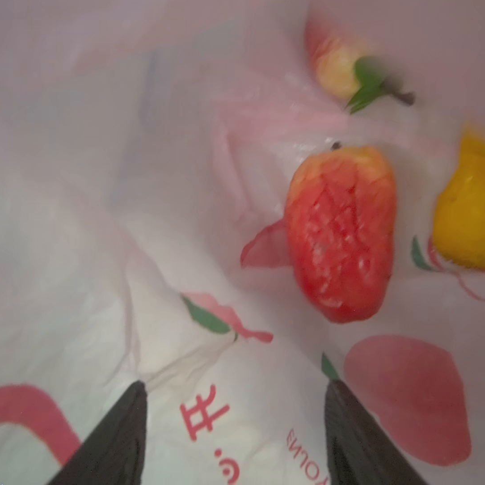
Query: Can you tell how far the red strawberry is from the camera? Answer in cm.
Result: 13 cm
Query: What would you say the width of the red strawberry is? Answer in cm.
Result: 5 cm
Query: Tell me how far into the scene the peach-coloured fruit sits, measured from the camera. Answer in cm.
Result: 15 cm
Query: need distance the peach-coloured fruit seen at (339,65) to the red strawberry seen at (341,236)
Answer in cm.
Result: 9 cm
